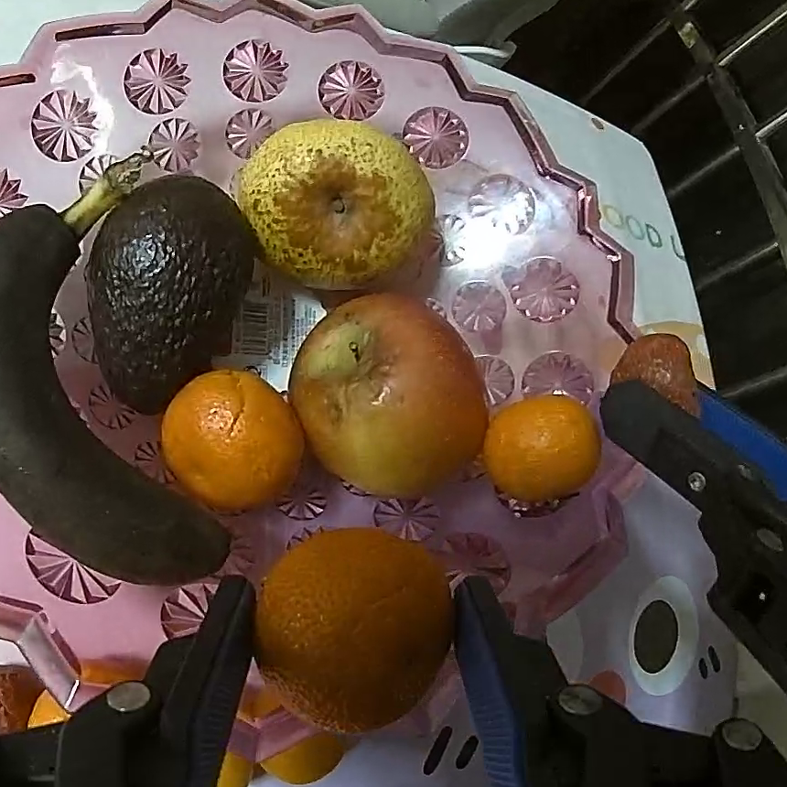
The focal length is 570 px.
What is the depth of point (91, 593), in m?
0.136
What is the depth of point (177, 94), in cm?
19.0
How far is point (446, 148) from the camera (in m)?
0.225
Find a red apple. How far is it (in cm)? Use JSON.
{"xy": [388, 402], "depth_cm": 16.5}
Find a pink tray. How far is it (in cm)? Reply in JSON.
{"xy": [195, 80], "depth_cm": 19.1}
